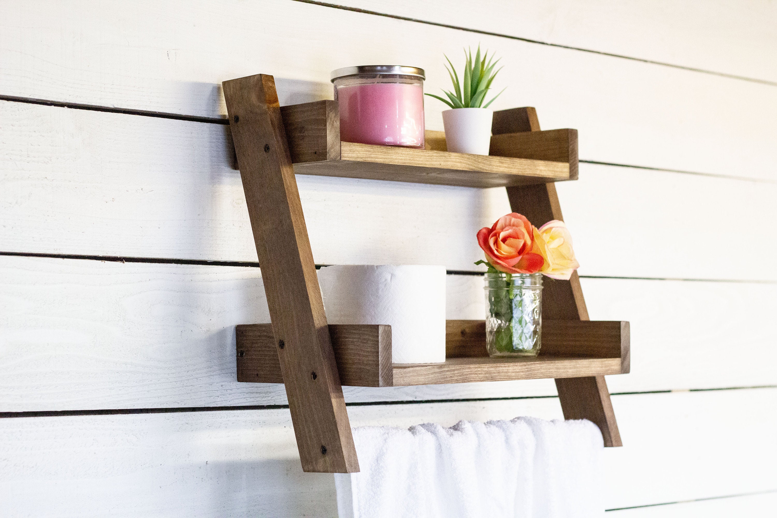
- check: width of the wooden wall shelf @ x=369, y=347 < 0.3 m?
- No
- How wide does the toilet paper roll measure? [meters]
- 0.10 m
- Please report the distance between the lens and the toilet paper roll. [meters]
- 1.21 m
